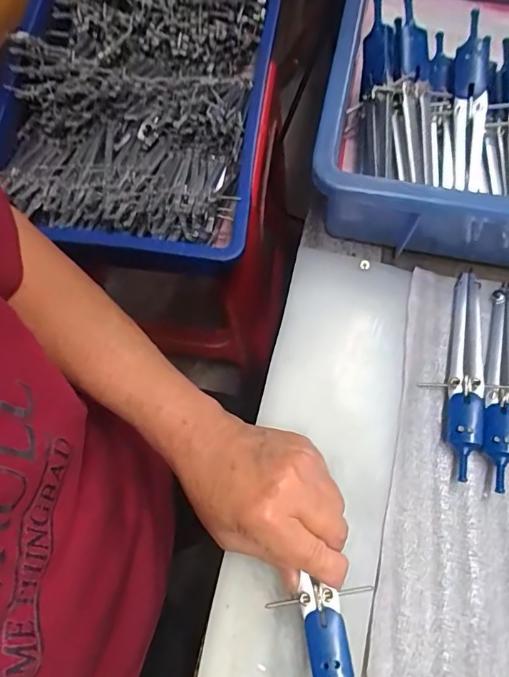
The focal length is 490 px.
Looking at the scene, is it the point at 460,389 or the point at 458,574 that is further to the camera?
the point at 460,389

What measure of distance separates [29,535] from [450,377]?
268 millimetres

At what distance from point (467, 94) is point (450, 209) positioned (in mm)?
109

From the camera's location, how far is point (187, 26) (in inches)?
24.26

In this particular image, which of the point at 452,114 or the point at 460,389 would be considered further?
the point at 452,114

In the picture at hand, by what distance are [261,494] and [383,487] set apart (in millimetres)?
103

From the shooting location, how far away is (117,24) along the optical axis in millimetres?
627

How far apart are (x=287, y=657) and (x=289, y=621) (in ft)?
0.06

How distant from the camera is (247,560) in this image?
282 mm

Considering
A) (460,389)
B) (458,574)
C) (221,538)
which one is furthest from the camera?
(460,389)

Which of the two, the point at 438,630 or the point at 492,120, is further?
the point at 492,120

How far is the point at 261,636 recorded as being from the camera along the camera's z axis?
26.8 centimetres

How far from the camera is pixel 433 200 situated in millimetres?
294

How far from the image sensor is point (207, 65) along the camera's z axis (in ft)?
2.09

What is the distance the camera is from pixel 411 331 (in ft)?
1.10

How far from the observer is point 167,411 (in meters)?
0.28

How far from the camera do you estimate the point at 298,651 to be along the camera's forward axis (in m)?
0.27

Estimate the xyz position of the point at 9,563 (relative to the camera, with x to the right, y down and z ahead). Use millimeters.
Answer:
(-107, 99, 204)

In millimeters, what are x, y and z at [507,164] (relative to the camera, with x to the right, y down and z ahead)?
(195, -132, 385)

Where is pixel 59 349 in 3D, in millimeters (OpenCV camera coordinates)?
(-116, 8, 292)

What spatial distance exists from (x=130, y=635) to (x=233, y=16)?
0.67 m

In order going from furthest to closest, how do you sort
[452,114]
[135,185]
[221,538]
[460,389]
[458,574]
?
[135,185], [452,114], [460,389], [458,574], [221,538]

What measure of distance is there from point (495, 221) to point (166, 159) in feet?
1.22
